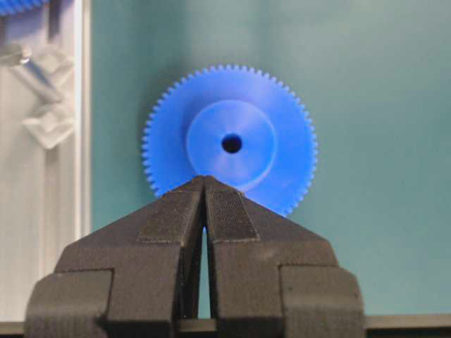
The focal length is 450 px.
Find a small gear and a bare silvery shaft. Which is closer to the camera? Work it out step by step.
Small gear: pixel (231, 144), depth: about 26.6 cm
Bare silvery shaft: pixel (15, 54), depth: about 20.6 cm
Comparison: 20.6 < 26.6
Closer to the camera: bare silvery shaft
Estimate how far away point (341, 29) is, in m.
0.296
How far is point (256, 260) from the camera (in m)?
0.090
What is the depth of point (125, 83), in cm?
28.6
